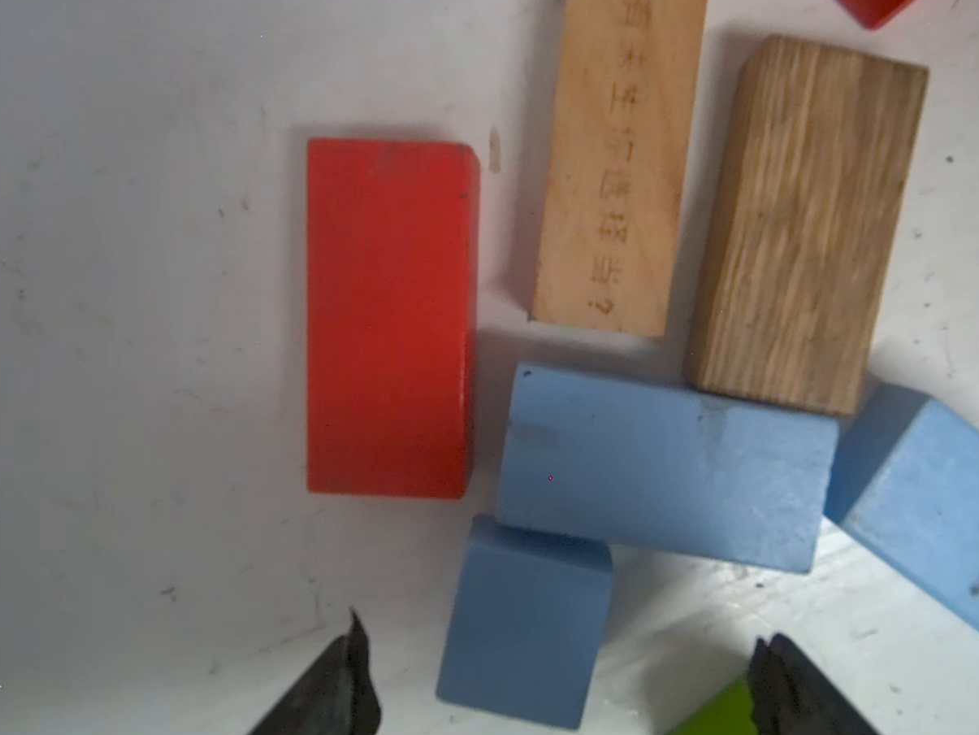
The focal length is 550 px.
If I tell someone standing where the camera is to look right of the blue bar located at (667, 464) to find the red bar located at (387, 314), is that correct advice?
(1) yes
(2) no
2
If a tracker's offset is estimated x minus true x (rightward positive), and it put the estimate on the red bar located at (387, 314) when the truth was the blue bar located at (667, 464), is the offset negative or positive?
(1) negative
(2) positive
1
